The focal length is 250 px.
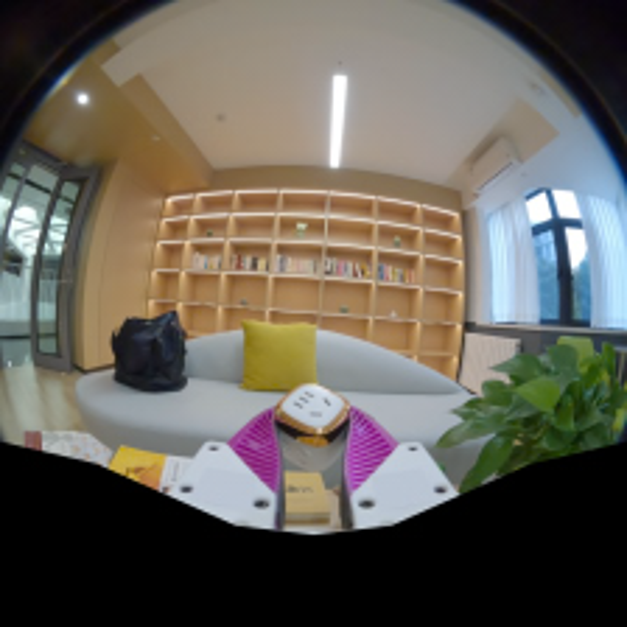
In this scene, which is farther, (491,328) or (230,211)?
(230,211)

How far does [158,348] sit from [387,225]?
254.1cm

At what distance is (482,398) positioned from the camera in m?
0.399

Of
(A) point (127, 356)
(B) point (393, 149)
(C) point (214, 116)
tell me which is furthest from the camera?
(B) point (393, 149)

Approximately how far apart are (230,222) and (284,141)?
110.4cm

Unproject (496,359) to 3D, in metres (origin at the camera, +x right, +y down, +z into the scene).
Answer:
(1.802, 0.465, 1.871)

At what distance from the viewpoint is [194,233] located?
8.638 feet

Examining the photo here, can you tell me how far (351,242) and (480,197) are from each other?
5.557 ft

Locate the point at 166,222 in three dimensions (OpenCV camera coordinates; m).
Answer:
(-1.896, -1.159, 2.578)

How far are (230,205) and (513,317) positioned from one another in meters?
3.536

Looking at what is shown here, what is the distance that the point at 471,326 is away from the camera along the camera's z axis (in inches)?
100.36

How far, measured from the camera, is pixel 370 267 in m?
2.748

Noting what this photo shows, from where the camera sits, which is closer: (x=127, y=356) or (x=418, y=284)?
(x=127, y=356)

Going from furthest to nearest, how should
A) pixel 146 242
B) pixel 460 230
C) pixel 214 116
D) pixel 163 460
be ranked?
pixel 460 230 → pixel 146 242 → pixel 214 116 → pixel 163 460

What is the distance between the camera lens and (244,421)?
78.9cm

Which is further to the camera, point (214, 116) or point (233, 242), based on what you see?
point (233, 242)

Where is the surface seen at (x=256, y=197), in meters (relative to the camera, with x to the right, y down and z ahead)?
(-0.681, -1.361, 2.616)

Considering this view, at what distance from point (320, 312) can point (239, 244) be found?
4.072 feet

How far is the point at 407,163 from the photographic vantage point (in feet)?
7.311

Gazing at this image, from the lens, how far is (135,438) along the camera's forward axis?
567 millimetres

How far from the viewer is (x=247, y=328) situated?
1247 millimetres

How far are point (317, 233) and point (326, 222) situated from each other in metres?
0.210

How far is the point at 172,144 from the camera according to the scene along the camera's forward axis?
1.526 metres
